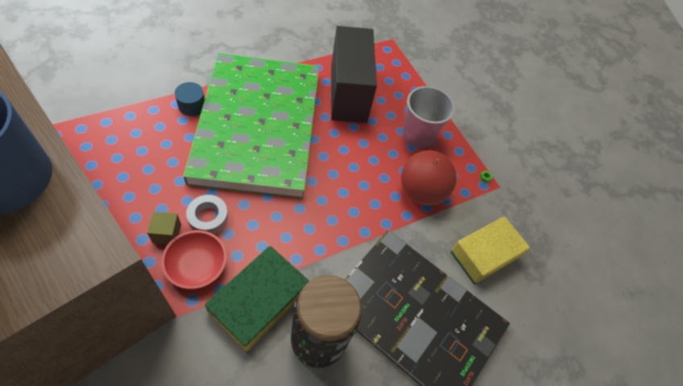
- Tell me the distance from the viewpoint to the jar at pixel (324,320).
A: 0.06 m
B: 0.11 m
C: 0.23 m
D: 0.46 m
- D: 0.46 m
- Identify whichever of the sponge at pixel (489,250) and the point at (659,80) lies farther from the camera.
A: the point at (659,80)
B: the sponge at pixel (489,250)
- A: the point at (659,80)
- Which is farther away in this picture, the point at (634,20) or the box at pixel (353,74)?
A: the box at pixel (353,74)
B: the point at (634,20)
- B: the point at (634,20)
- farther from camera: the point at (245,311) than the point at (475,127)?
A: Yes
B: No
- B: No
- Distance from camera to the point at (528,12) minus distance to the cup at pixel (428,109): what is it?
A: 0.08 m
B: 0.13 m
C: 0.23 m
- C: 0.23 m
